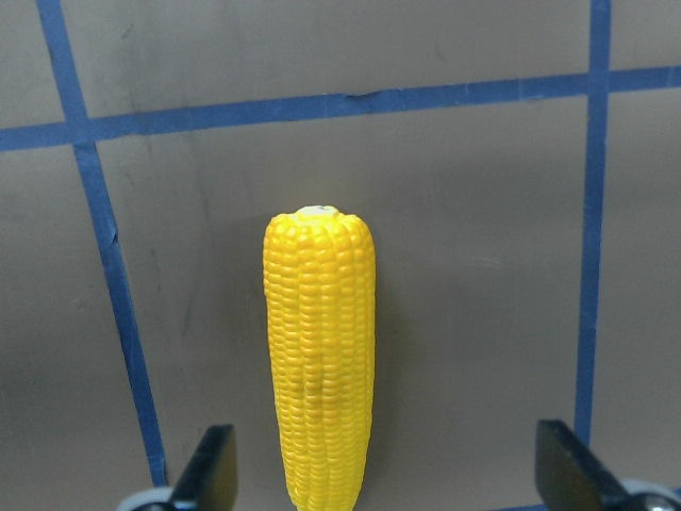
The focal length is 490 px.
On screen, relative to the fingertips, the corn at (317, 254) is higher.
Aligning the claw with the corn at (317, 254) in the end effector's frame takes 0.9 inches left and 2.2 inches up.
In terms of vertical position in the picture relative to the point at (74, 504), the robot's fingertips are further up.
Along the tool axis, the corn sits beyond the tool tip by 1.5 inches.
